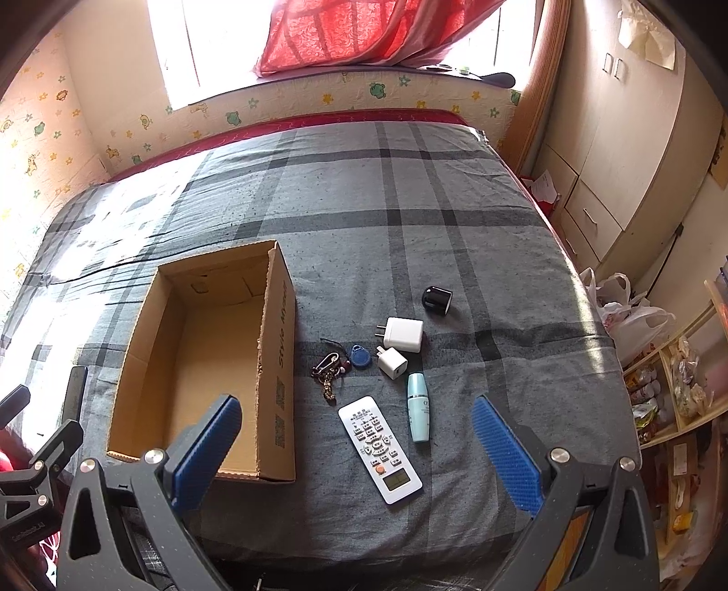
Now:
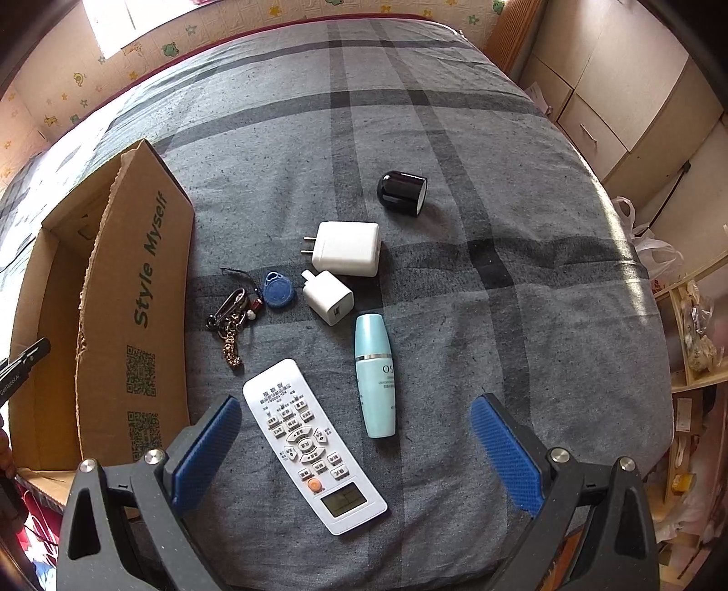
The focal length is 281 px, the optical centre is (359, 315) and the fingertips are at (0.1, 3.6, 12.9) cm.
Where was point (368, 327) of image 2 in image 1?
[415, 380]
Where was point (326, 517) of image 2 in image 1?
[384, 490]
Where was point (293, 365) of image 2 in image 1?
[371, 399]
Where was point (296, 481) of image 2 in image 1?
[369, 466]
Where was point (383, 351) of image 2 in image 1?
[424, 393]
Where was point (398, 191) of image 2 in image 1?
[434, 299]
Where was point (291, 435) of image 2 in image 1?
[368, 438]
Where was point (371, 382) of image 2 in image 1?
[416, 409]
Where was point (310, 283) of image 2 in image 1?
[382, 354]
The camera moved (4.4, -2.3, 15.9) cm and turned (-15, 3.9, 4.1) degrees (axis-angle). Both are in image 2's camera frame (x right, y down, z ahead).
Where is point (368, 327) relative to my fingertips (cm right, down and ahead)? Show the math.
Same point in image 1: (415, 380)
Lens distortion: too large to triangulate
Estimated depth ≈ 19.9 cm
Right of the camera = (x − centre x) × depth ÷ focal length = (368 − 359) × 19.9 ÷ 281 = 0.6 cm
Down from the camera = (y − centre y) × depth ÷ focal length = (327 − 315) × 19.9 ÷ 281 = 0.8 cm
From the fingertips = (right, down, depth) − fingertips = (0.6, 0.8, 19.9) − (0.1, 3.6, 12.9) = (0.5, -2.8, 7.0) cm
Between the fingers? no
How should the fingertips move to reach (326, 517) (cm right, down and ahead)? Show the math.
Same point in image 1: (384, 490)
Lens distortion: significant, but it mostly cancels in the depth
Corrected for the turn = (384, 490) rotated by (15, -3.9, -4.1) degrees = (372, 399)
Shift in y = 399 − 517 = -118 px
Pixels from centre = 399 − 315 = 84 px
Depth = (focal length × move down − pixels from centre × move ahead) ÷ shift = (281 × (-2.3) − 84 × 15.9) ÷ (-118) = (-646.3 − 1335.6) ÷ (-118) = -1981.9 ÷ (-118) = 16.8 cm
Right of the camera ≈ -2.4 cm
Down from the camera ≈ 15.1 cm
From the fingertips = (right, down, depth) − fingertips = (-2.4, 15.1, 16.8) − (0.1, 3.6, 12.9) = (-2.5, 11.5, 3.9) cm
Between the fingers? no
